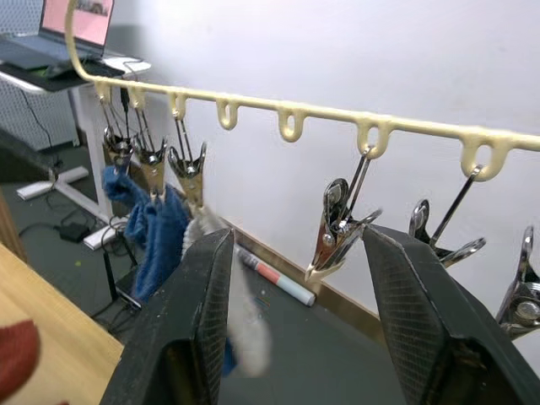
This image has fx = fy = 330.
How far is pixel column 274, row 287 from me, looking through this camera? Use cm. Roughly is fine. I'd estimate 118 cm.
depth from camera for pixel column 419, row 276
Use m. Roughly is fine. The camera is 0.07 m from pixel column 419, row 276.
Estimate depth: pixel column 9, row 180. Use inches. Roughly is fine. It's 6 in away.
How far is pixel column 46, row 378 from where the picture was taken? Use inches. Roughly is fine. Somewhere near 11 in.
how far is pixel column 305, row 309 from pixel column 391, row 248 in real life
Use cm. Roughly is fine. The distance is about 110 cm.
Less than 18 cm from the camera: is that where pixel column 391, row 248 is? yes
